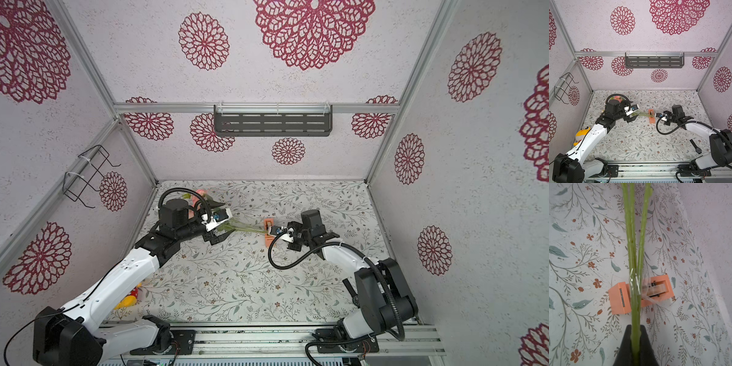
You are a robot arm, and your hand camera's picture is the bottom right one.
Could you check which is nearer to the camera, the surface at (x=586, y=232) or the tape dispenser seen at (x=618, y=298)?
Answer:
The tape dispenser seen at (x=618, y=298).
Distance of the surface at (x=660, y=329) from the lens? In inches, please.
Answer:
About 10 inches.
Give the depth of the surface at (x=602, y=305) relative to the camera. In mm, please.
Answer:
About 191 millimetres.
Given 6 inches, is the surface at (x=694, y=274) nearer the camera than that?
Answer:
No.
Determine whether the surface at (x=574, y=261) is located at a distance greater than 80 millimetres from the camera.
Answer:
Yes.
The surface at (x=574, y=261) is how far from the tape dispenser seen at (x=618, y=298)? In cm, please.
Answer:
About 11 centimetres.
